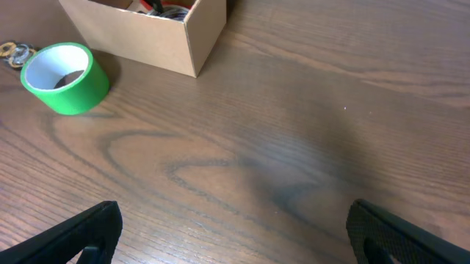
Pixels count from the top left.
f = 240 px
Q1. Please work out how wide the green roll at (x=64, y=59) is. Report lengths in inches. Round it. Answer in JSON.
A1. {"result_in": 4}

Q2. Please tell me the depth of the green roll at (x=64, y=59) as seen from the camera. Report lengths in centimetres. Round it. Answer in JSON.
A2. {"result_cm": 34}

